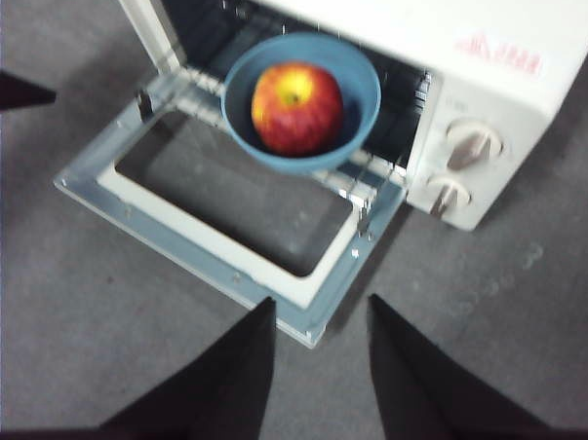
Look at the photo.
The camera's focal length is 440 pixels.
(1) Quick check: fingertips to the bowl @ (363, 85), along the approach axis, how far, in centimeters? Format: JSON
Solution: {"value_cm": 24.3}
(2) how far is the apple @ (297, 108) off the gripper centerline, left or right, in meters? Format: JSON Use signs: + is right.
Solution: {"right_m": -0.017}
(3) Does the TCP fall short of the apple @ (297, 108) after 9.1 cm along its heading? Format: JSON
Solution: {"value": true}
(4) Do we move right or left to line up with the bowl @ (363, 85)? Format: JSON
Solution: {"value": "right"}
